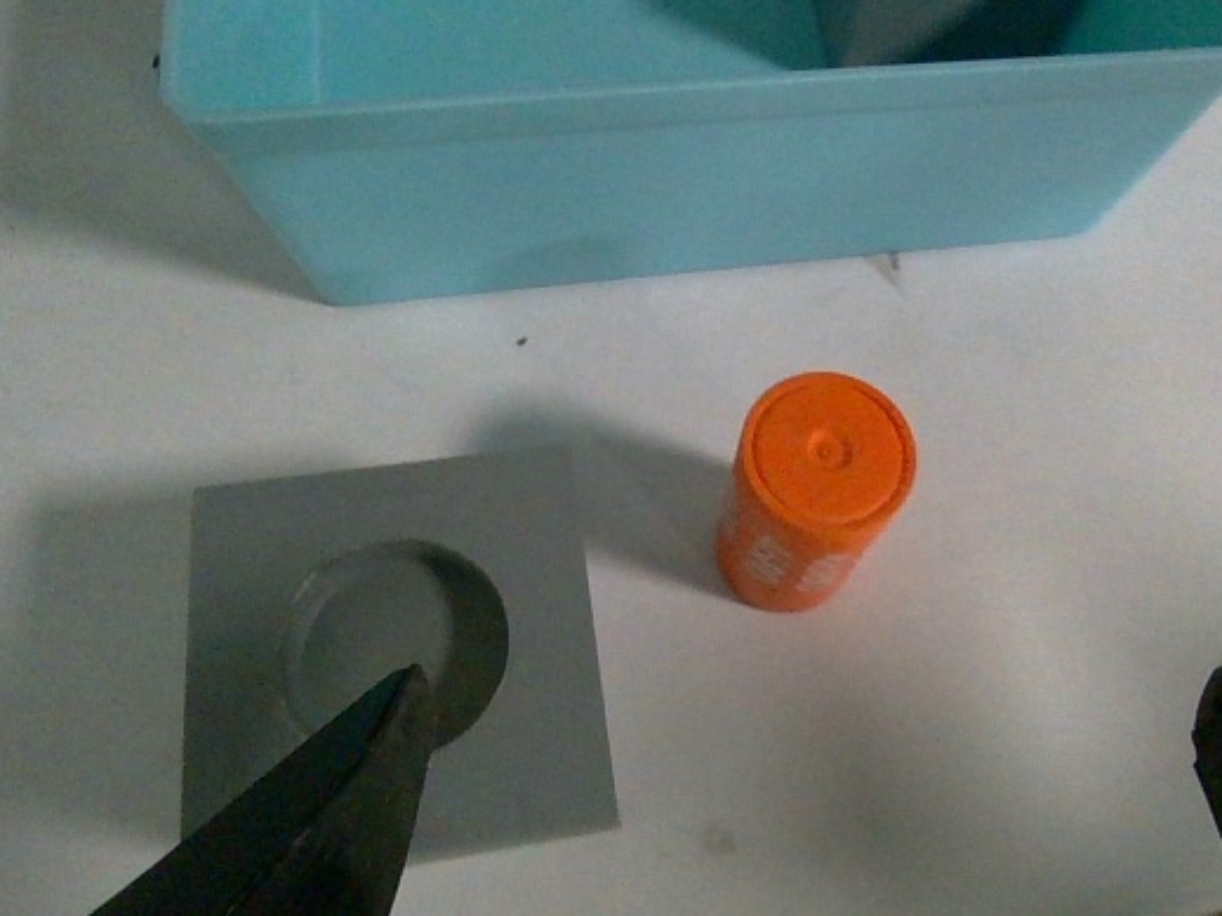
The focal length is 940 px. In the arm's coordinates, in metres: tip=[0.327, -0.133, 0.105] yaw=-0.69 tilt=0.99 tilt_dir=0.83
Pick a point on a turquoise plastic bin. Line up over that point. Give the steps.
Turquoise plastic bin: pixel (606, 123)
Where the gripper would land: (667, 844)
Gap right in the image ≈ -0.030 m
Gap up in the image ≈ 0.171 m
Image right, in the arm's axes = (cos(yaw), sin(yaw)) = (cos(-0.69), sin(-0.69)) = (0.771, -0.637)
Image up, in the arm's axes = (-sin(yaw), cos(yaw)) = (0.637, 0.771)
Move = gap right · image right + gap up · image up = -0.030 · (0.771, -0.637) + 0.171 · (0.637, 0.771) = (0.086, 0.151) m
New position = tip + move = (0.327, -0.133) + (0.086, 0.151) = (0.413, 0.018) m
Distance to move = √(0.086² + 0.151²) = 0.174 m
Already lined up (within 0.02 m)? 0.174 ≥ 0.02, so no
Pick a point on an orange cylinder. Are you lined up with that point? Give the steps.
Orange cylinder: pixel (827, 460)
Where the gripper would land: (667, 844)
Gap right in the image ≈ 0.031 m
Gap up in the image ≈ 0.082 m
Image right, in the arm's axes = (cos(yaw), sin(yaw)) = (cos(-0.69), sin(-0.69)) = (0.771, -0.637)
Image up, in the arm's axes = (-sin(yaw), cos(yaw)) = (0.637, 0.771)
Move = gap right · image right + gap up · image up = 0.031 · (0.771, -0.637) + 0.082 · (0.637, 0.771) = (0.076, 0.043) m
New position = tip + move = (0.327, -0.133) + (0.076, 0.043) = (0.403, -0.090) m
Distance to move = √(0.076² + 0.043²) = 0.087 m
Lined up (within 0.02 m)? 0.087 ≥ 0.02, so no
